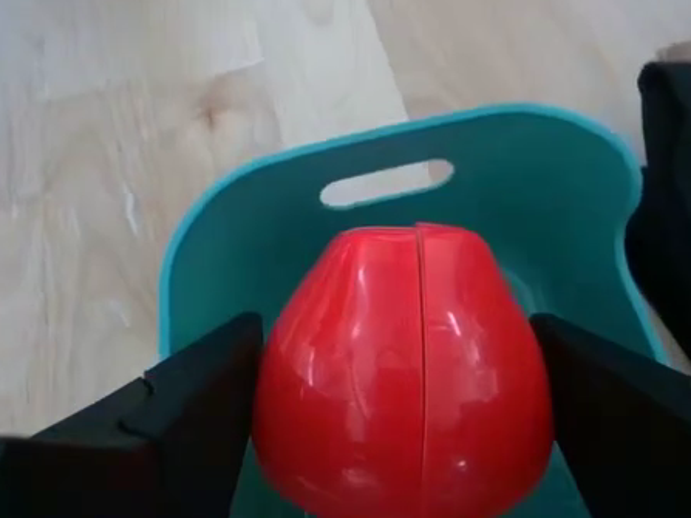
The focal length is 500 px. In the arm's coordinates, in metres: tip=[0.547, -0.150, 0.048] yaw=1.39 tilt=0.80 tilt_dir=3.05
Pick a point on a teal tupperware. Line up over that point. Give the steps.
Teal tupperware: pixel (252, 224)
Where the gripper would land: (404, 341)
Offset right in the picture ≈ -0.035 m
Offset up in the picture ≈ 0.028 m
Picture right, in the arm's axes = (cos(yaw), sin(yaw)) = (cos(1.39), sin(1.39)) = (0.180, 0.984)
Picture up, in the arm's axes = (-sin(yaw), cos(yaw)) = (-0.984, 0.180)
Move = offset right * picture right + offset up * picture up = -0.035 * (0.180, 0.984) + 0.028 * (-0.984, 0.180) = (-0.034, -0.029) m
New position = tip + move = (0.547, -0.150) + (-0.034, -0.029) = (0.513, -0.179) m
Length of the move = sqrt((-0.034)^2 + (-0.029)^2) = 0.045 m
Lined up to begin with (within 0.02 m)? 0.045 >= 0.02, so no
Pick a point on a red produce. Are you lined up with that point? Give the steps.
Red produce: pixel (399, 374)
Where the gripper would land: (404, 341)
Offset right in the picture ≈ -0.001 m
Offset up in the picture ≈ -0.012 m
Picture right, in the arm's axes = (cos(yaw), sin(yaw)) = (cos(1.39), sin(1.39)) = (0.180, 0.984)
Picture up, in the arm's axes = (-sin(yaw), cos(yaw)) = (-0.984, 0.180)
Move = offset right * picture right + offset up * picture up = -0.001 * (0.180, 0.984) + (-0.012) * (-0.984, 0.180) = (0.012, -0.003) m
New position = tip + move = (0.547, -0.150) + (0.012, -0.003) = (0.559, -0.153) m
Length of the move = sqrt(0.012^2 + (-0.003)^2) = 0.012 m
Lined up (within 0.02 m)? 0.012 < 0.02, so yes
